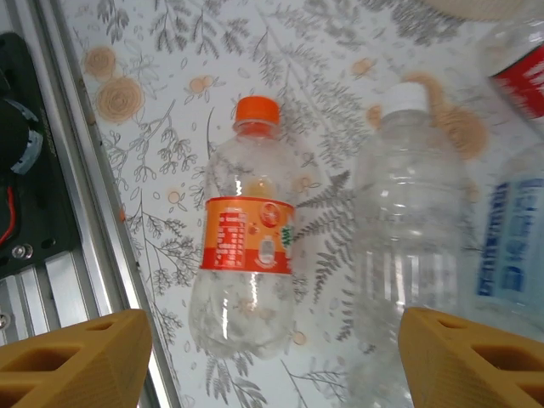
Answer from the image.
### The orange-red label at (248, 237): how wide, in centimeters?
5.1 centimeters

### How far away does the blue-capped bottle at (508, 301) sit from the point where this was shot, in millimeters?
188 millimeters

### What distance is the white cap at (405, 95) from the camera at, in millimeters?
212 millimeters

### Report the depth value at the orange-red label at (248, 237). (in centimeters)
18.5 centimeters

